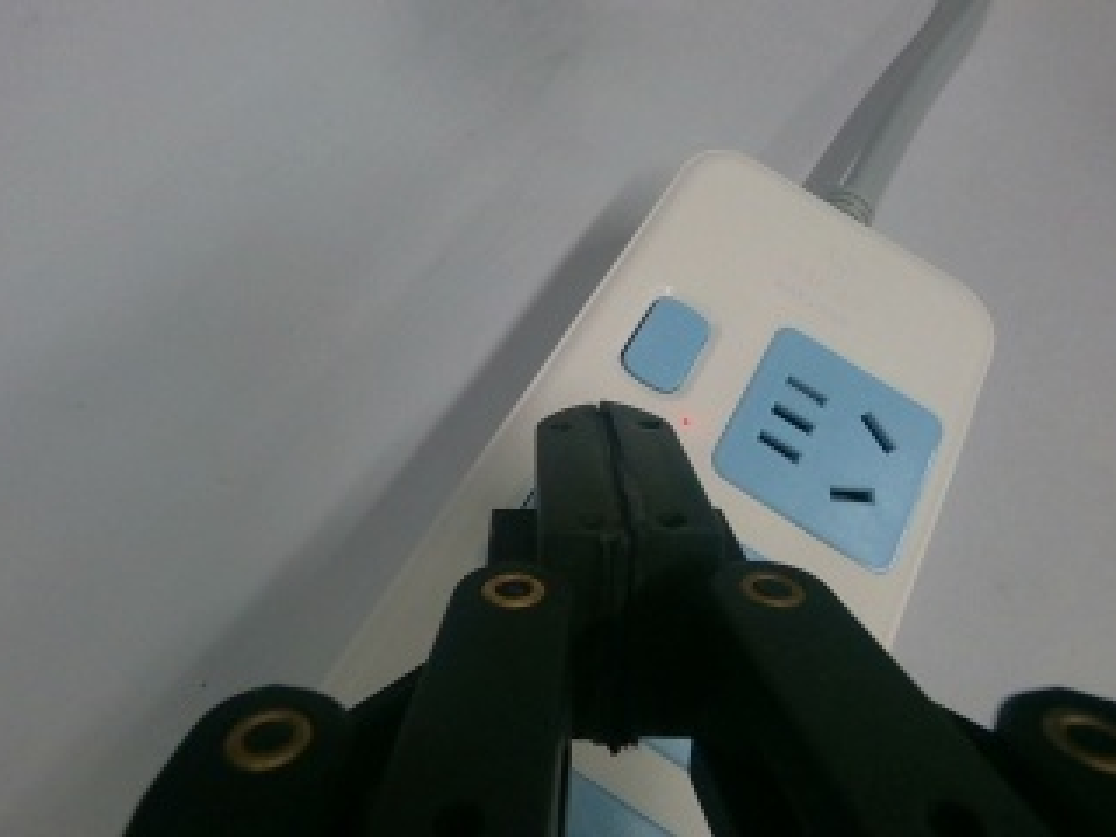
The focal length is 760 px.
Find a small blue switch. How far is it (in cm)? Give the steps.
Position in the image: (671, 333)
Opposite edges: (638, 326), (693, 363)
Size in pixels = sqrt((693 - 638)^2 + (363 - 326)^2) = 66 px
Physical size ≈ 1.1 cm
Distance = focal length * physical size / size in pixels = 760 * 1.1 / 66 = 12.7 cm
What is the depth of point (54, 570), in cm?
12.8
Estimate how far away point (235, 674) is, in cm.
12.6
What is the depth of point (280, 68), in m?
0.179
